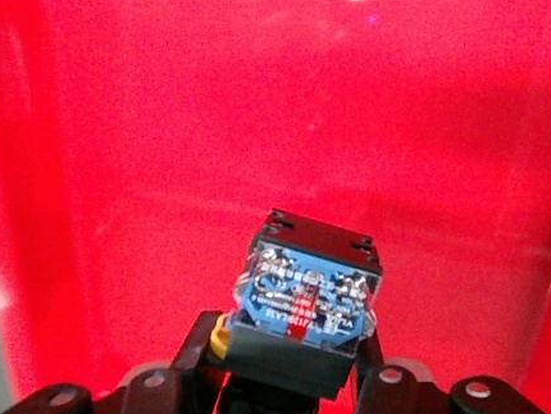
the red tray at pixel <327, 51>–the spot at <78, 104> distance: 0.11 metres
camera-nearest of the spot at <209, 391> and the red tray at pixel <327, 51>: The spot at <209, 391>
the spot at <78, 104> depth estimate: 0.21 metres
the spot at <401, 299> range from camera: 0.22 metres
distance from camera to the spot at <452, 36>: 0.17 metres
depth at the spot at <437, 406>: 0.11 metres
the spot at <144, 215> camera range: 0.23 metres
